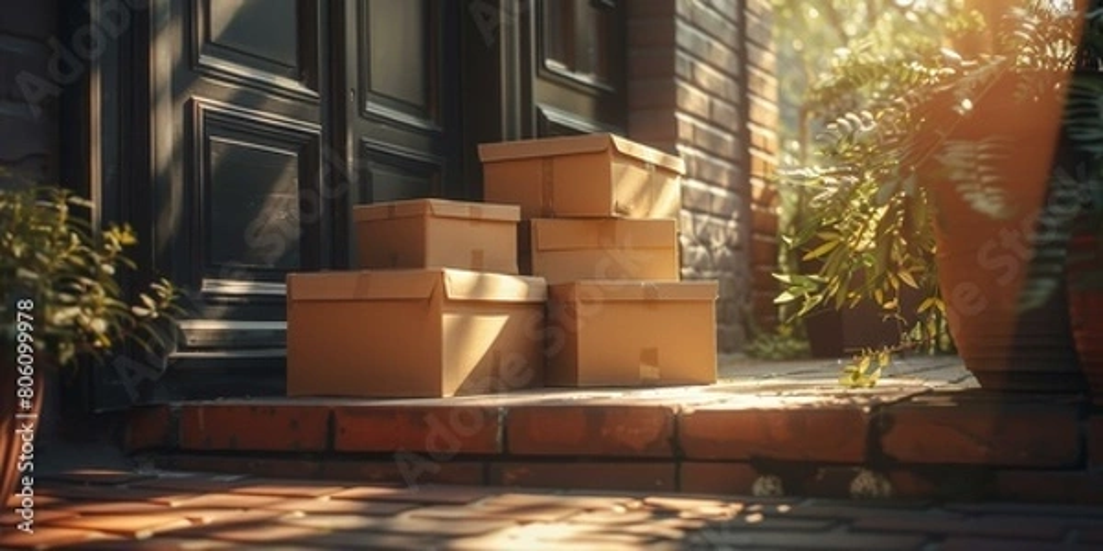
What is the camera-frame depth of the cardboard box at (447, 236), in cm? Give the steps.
Edges: (353, 232), (517, 238)
Actual size across the line of sight ~ 37.3 cm
Apparent size = sqrt((517 - 353)**2 + (238 - 232)**2) = 164 px
Focal length ~ 1380 px
Distance = focal length * actual size / apparent size = 1380 * 37.3 / 164 = 313.9 cm
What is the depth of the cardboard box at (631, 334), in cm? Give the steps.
Edges: (546, 333), (717, 334)
Actual size across the line of sight ~ 39.8 cm
Apparent size = sqrt((717 - 546)**2 + (334 - 333)**2) = 171 px
Distance = focal length * actual size / apparent size = 1380 * 39.8 / 171 = 321.2 cm
